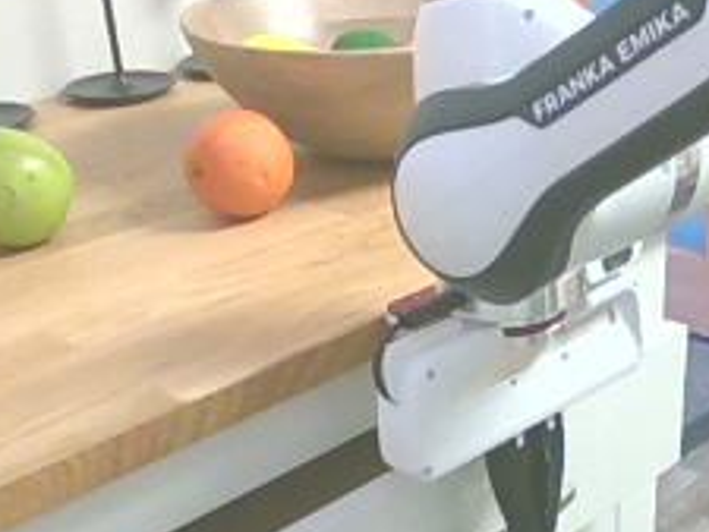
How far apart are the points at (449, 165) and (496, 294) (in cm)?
6.4
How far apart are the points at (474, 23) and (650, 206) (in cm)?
13.4
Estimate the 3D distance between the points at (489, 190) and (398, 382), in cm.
17.2
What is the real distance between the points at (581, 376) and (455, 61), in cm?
21.6
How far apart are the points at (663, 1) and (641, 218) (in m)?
0.141
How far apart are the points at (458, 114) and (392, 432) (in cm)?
21.1
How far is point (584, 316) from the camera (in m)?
0.748
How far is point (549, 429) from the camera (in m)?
0.759
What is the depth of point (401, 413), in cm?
66.7
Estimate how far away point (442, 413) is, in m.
0.681
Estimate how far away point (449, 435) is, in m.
0.688
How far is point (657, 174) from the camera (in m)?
0.572
